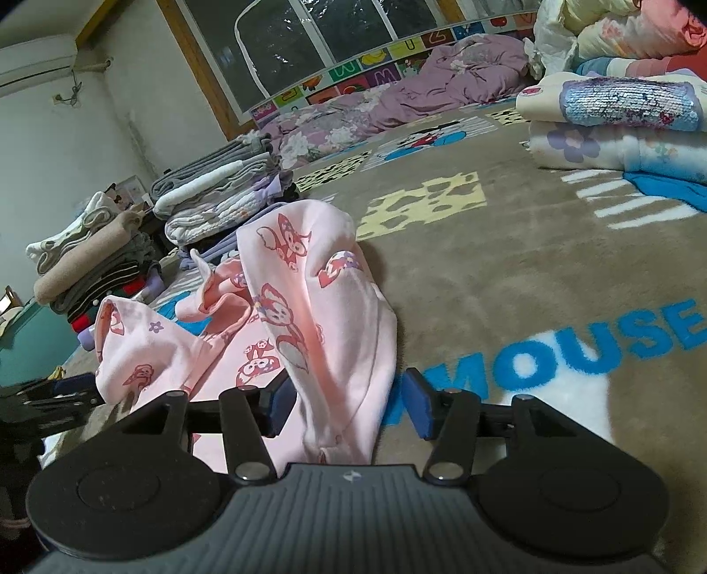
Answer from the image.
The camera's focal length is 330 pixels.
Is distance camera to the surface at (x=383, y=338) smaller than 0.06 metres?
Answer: No
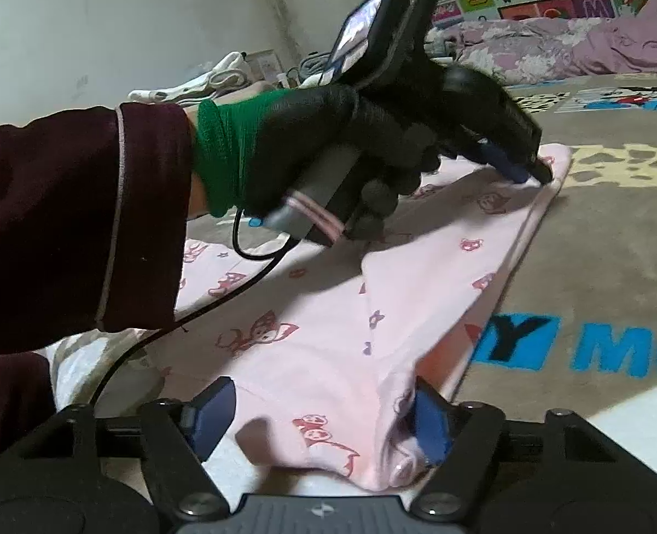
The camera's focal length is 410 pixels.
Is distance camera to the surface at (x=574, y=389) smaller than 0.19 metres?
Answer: Yes
